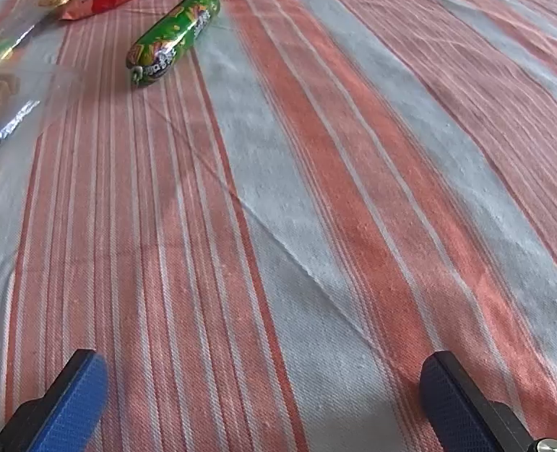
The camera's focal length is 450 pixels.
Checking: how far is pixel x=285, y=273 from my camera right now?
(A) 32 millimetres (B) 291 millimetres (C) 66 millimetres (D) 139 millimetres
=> (D)
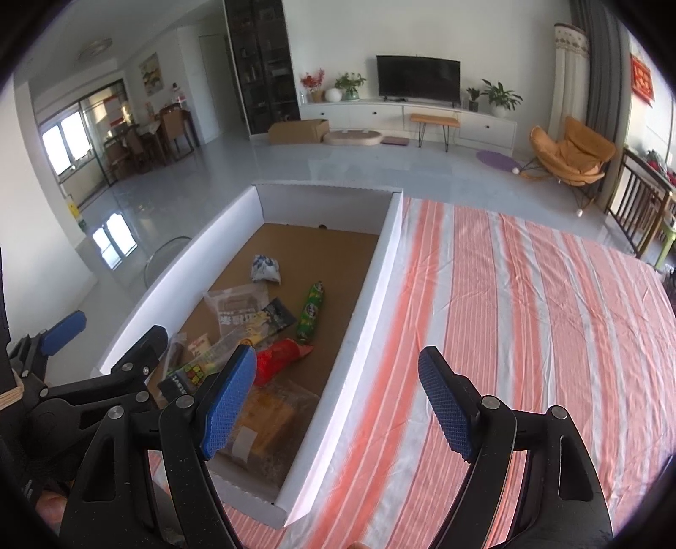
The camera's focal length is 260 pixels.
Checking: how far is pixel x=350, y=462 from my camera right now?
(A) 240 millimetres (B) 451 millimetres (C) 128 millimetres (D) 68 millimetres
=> (A)
